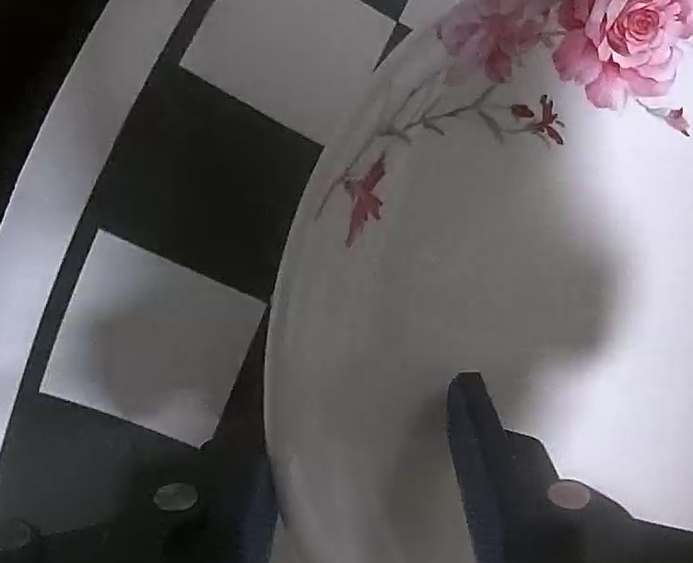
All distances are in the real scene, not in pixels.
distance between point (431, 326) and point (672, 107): 9.0 centimetres.
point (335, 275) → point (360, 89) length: 4.6 centimetres.
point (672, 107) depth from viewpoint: 13.0 centimetres.
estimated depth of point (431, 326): 12.4 centimetres.
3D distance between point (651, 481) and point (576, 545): 10.1 centimetres.
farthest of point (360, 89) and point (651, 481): Point (651, 481).
